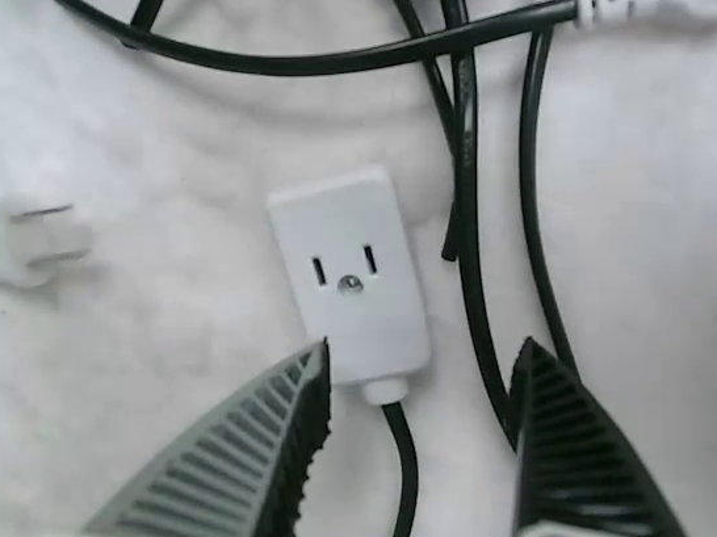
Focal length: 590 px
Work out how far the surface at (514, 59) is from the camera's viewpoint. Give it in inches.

5.4in

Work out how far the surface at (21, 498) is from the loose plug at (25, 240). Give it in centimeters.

8.3cm

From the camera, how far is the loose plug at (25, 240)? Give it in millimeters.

157mm

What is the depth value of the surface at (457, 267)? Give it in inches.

5.9in

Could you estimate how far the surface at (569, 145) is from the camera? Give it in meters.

0.139m

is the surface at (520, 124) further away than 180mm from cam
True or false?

false

